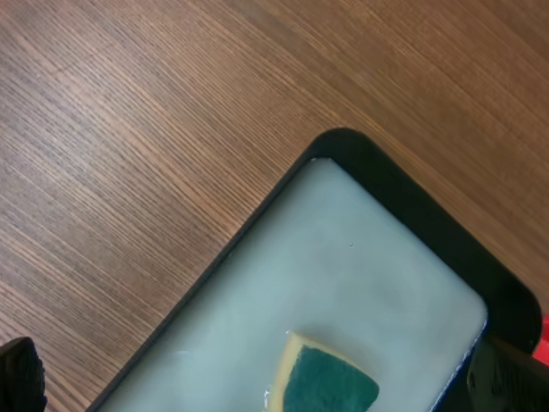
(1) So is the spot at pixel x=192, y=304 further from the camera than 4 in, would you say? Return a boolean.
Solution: true
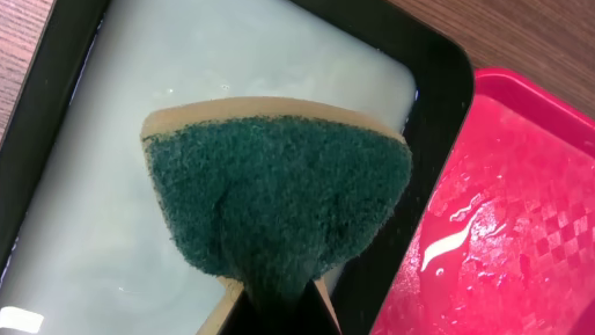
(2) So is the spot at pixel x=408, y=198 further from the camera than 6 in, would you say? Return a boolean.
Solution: true
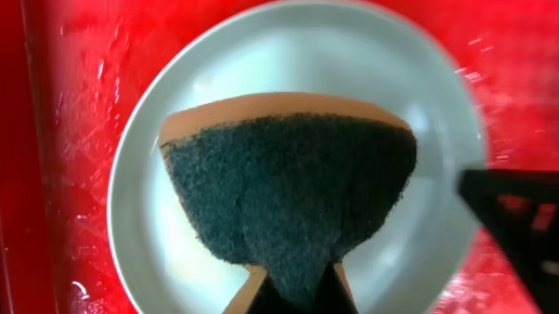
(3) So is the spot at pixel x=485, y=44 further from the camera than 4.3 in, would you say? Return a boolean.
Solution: true
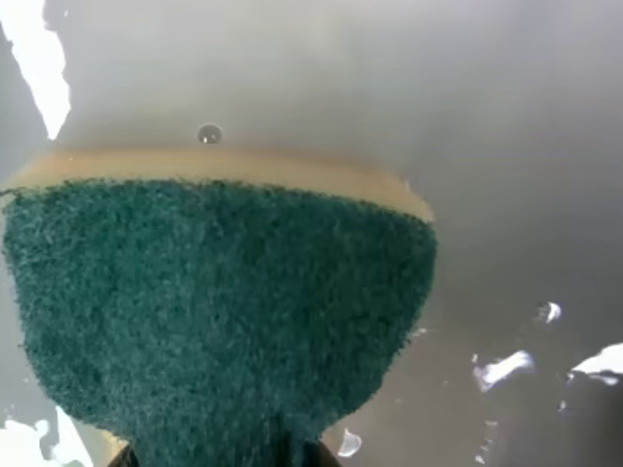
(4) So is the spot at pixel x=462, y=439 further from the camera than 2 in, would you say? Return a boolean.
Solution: true
